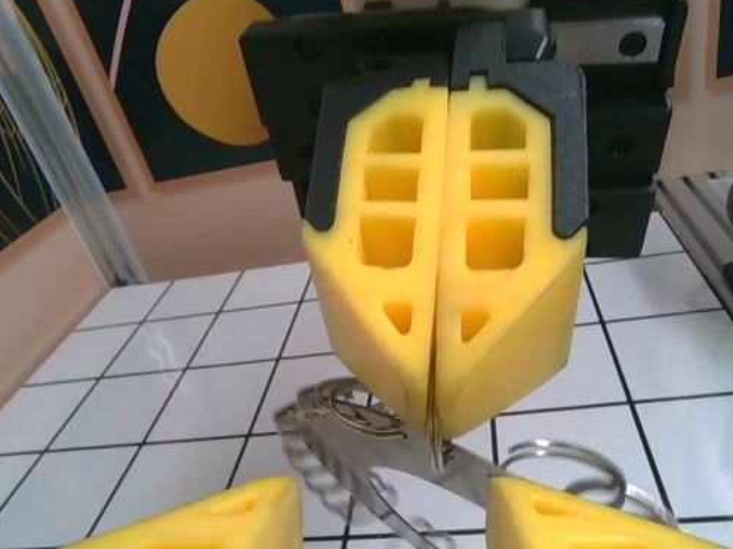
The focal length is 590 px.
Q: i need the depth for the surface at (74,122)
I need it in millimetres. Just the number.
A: 773
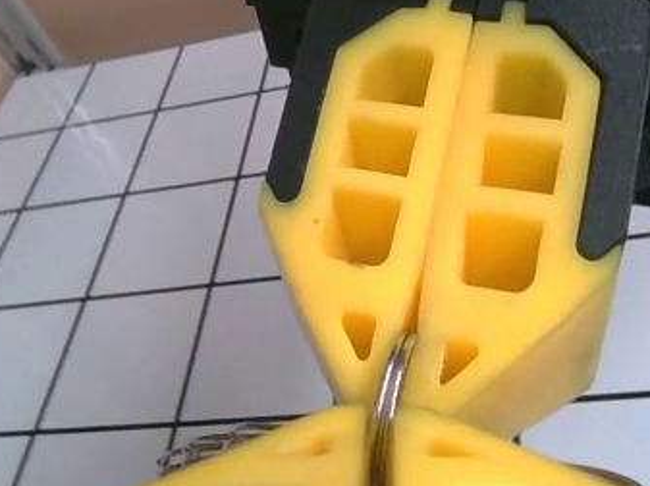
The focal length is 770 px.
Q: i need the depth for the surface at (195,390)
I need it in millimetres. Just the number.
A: 481
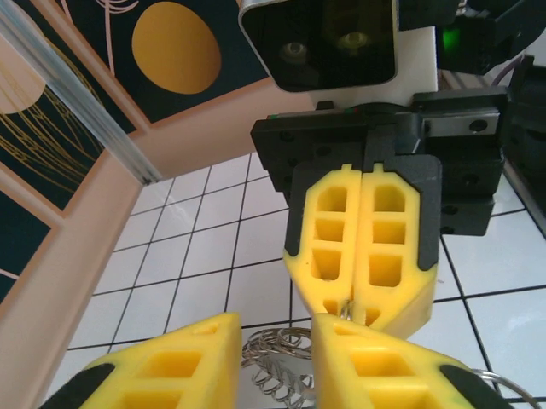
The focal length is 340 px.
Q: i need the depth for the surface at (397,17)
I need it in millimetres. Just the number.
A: 94
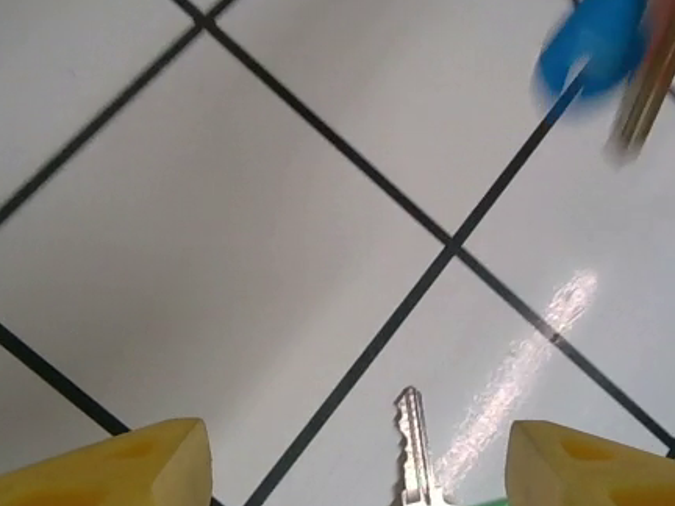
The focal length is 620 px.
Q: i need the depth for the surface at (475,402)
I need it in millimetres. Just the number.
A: 186
